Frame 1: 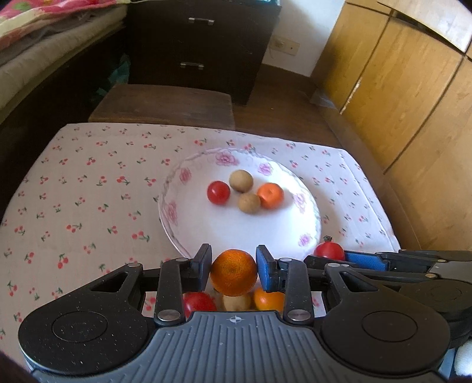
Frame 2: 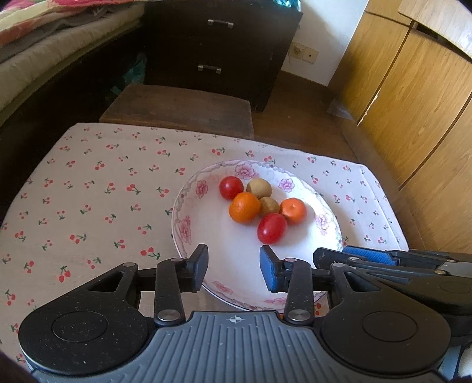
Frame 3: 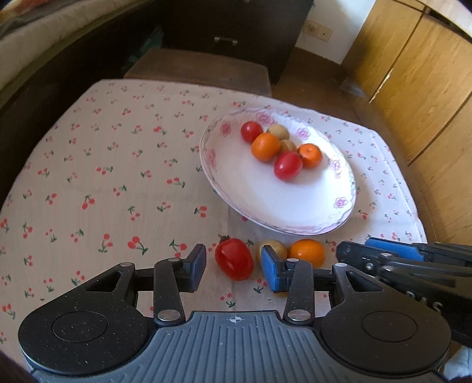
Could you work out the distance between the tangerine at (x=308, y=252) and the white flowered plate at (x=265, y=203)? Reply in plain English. The segment joining the tangerine at (x=308, y=252) and the white flowered plate at (x=265, y=203) has a length of 7 centimetres.
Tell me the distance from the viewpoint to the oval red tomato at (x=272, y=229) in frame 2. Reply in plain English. The camera is separated from the oval red tomato at (x=272, y=229) in frame 2 by 22 centimetres.
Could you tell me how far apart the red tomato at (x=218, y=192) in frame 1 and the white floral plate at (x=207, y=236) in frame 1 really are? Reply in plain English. The Euclidean distance from the red tomato at (x=218, y=192) in frame 1 to the white floral plate at (x=207, y=236) in frame 1 measures 5 centimetres.
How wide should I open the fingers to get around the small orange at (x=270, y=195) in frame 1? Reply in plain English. From the image, the width of the small orange at (x=270, y=195) in frame 1 is estimated at 3 centimetres.
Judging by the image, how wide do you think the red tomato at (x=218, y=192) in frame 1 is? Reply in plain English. Side to side, the width of the red tomato at (x=218, y=192) in frame 1 is about 3 centimetres.
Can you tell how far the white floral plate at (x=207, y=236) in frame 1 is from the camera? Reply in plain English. The white floral plate at (x=207, y=236) in frame 1 has a depth from the camera of 24 centimetres.
